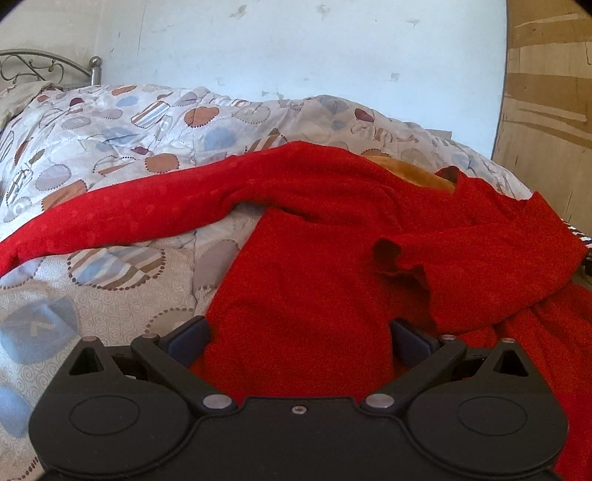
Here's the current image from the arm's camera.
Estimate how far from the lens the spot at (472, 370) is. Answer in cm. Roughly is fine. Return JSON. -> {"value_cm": 8}
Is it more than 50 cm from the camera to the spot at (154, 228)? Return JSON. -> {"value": false}
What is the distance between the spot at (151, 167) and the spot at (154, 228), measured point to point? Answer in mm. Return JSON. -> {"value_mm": 160}
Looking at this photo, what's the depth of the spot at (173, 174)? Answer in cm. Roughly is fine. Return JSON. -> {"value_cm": 29}
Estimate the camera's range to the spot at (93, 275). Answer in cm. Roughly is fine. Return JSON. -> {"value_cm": 16}
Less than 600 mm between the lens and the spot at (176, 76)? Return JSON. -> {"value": false}
